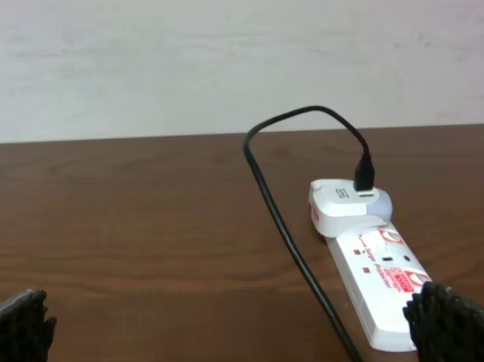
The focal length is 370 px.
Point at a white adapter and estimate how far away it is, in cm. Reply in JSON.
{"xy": [384, 274], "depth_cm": 29.3}
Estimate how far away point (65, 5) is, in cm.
51.8
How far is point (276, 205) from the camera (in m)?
0.42
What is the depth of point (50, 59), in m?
0.56
